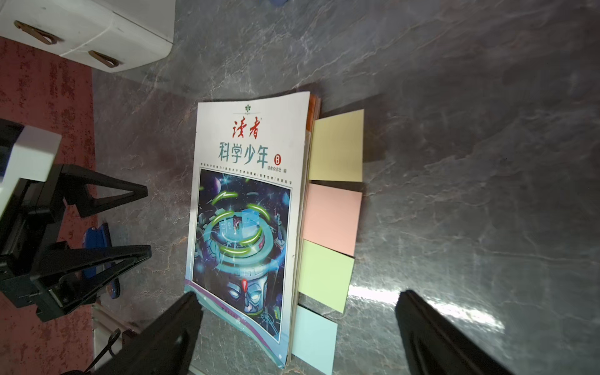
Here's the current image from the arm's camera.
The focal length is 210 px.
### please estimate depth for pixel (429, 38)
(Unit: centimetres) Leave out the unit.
16.0

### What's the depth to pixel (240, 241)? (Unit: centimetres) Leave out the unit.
26.2

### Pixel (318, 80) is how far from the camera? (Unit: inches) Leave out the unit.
8.3

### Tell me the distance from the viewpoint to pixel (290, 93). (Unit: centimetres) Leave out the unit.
22.7

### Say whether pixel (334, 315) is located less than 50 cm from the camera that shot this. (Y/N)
Y

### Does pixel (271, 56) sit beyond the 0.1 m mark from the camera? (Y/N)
Y

